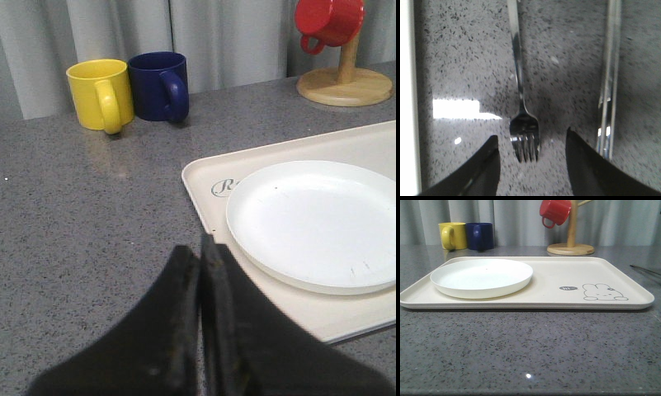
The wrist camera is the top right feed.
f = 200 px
The forward offset of the silver fork @ (522, 122) from the gripper's fingertips along the tool axis is 5.1 cm.
To be in line with the silver fork @ (522, 122), the fingertips should slide 0.9 cm left.
